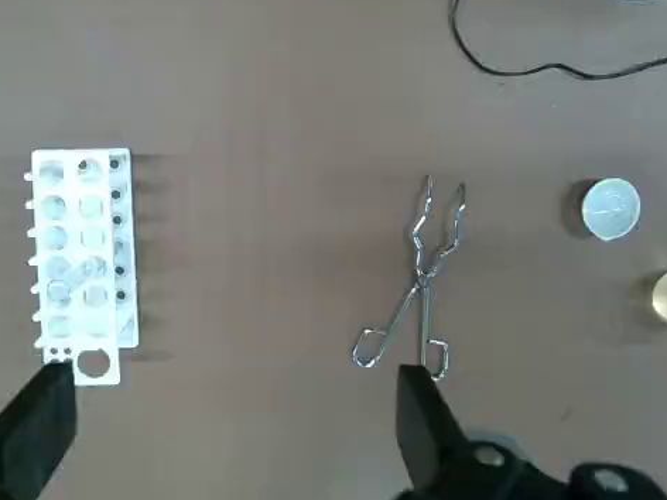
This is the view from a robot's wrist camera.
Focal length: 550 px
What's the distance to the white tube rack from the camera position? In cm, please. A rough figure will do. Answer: 50 cm
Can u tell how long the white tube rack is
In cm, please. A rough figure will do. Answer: 22 cm
